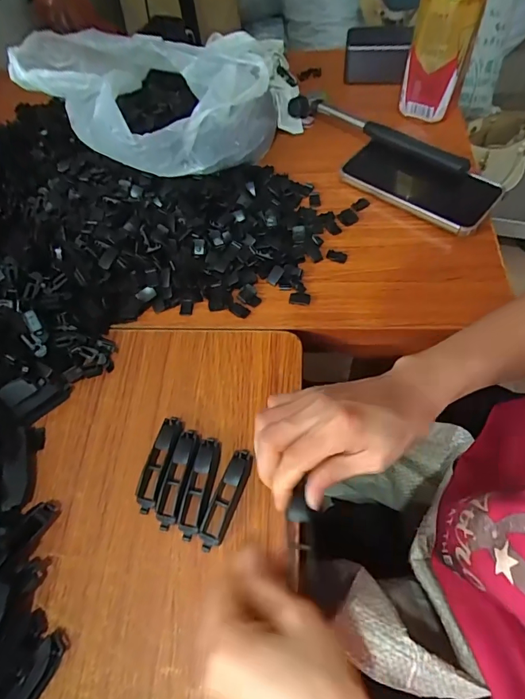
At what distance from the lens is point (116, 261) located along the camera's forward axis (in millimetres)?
424

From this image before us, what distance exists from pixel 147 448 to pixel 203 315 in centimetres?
14.0

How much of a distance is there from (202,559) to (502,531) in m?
0.205

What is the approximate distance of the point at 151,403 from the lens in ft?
1.273

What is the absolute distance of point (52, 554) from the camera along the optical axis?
1.098ft

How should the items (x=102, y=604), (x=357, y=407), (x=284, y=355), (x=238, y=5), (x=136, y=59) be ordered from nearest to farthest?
(x=357, y=407), (x=102, y=604), (x=284, y=355), (x=136, y=59), (x=238, y=5)

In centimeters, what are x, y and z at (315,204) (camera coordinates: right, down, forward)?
(6.1, -16.7, 48.9)

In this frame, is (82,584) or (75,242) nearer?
(82,584)

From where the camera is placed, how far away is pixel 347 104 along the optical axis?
58.8 cm

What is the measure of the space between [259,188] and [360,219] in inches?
4.83

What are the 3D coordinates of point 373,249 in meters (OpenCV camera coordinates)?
(0.117, -0.106, 0.453)

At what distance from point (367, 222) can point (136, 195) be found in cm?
25.1

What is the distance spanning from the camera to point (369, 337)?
41.9cm

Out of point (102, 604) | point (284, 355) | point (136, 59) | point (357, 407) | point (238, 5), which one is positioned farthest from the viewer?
point (238, 5)

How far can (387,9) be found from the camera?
2.679 ft

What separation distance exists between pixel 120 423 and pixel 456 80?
519mm

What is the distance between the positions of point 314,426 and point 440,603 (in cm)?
21.4

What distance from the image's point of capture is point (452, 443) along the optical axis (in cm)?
43.9

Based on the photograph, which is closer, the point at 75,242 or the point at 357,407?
the point at 357,407

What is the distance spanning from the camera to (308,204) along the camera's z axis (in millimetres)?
488

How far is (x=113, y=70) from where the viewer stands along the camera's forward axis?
495mm

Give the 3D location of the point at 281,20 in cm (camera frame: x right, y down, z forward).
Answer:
(6.4, -112.8, 145.4)

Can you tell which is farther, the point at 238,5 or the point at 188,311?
the point at 238,5
